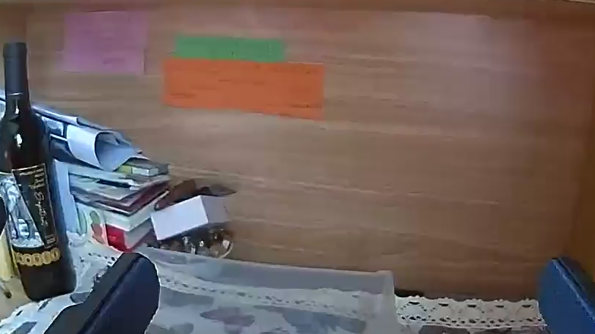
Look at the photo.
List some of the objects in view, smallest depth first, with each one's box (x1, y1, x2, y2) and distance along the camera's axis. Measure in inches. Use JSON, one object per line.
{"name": "stack of books", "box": [56, 157, 169, 251], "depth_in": 18.0}
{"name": "small white box", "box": [151, 196, 228, 242], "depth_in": 19.3}
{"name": "orange sticky note", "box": [164, 56, 324, 119], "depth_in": 20.6}

